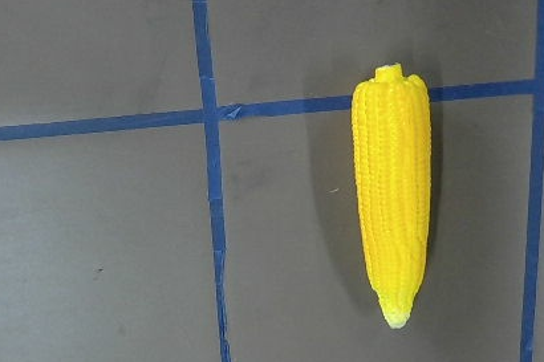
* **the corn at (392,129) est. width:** 0.046 meters.
